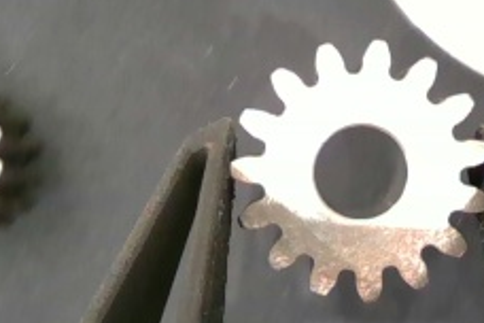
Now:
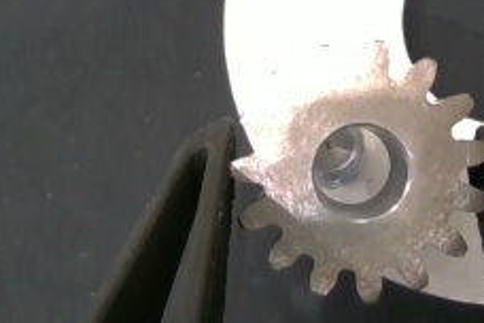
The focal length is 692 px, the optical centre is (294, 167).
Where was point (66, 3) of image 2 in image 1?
out of view
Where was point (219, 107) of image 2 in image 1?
out of view
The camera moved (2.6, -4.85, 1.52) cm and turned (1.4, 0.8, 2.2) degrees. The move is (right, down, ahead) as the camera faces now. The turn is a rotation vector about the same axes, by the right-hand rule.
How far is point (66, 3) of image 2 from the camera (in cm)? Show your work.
Match in image 1: out of view, so can't triangulate
Estimated depth ~ 17.9 cm
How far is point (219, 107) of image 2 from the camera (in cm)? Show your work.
Match in image 1: out of view, so can't triangulate
Estimated depth ~ 17.7 cm
